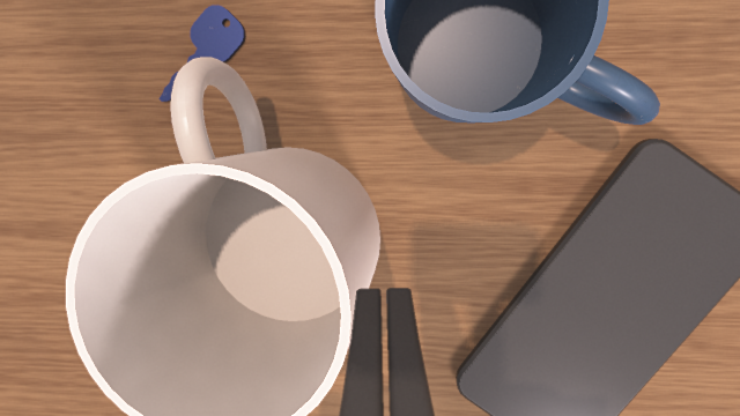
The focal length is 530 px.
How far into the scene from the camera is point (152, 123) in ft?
0.859

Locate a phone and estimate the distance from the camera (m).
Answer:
(613, 292), 0.244 m

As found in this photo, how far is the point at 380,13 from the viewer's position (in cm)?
16.4

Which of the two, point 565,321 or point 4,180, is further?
point 4,180

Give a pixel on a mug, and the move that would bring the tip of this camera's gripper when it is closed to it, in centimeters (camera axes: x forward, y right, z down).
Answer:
(507, 59), offset (12.7, 5.8, -8.6)

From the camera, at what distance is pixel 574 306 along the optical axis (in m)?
0.246

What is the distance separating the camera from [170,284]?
0.224 meters

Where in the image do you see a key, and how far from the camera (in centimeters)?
(213, 39), 24.9 centimeters

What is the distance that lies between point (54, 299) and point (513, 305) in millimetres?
239

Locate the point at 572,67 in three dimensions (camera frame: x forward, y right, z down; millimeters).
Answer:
(162, 62, -43)

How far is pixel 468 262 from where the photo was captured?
257 millimetres

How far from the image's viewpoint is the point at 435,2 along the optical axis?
23.6 centimetres

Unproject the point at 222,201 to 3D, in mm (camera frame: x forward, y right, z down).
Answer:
(260, -72, -3)

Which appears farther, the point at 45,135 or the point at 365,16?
the point at 45,135

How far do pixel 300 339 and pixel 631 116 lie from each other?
16.3cm

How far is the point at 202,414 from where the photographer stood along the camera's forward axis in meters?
0.180

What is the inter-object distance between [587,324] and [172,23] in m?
0.242

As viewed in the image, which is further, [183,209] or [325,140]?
[325,140]

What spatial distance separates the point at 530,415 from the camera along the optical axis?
10.12 inches

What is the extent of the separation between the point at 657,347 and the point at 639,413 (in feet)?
0.127
